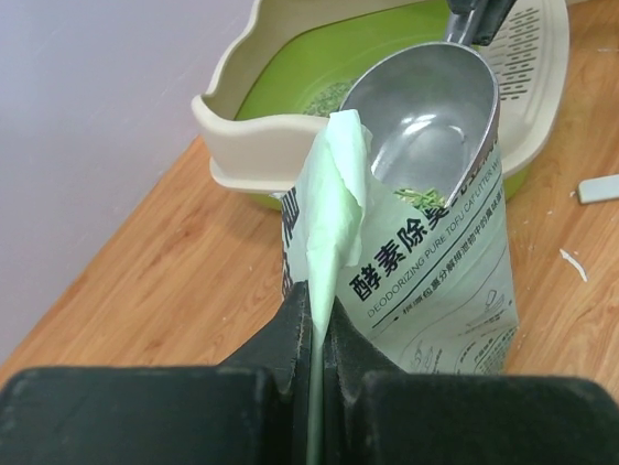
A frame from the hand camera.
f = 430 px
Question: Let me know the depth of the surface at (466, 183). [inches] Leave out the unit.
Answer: 6.8

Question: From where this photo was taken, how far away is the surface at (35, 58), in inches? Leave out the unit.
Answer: 21.5

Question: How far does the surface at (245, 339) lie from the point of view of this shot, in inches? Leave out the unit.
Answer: 17.7

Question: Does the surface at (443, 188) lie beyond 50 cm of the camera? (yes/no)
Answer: No

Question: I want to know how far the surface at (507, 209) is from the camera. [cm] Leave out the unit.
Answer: 39.5

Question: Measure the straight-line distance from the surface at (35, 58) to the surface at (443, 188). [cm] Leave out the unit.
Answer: 56.5

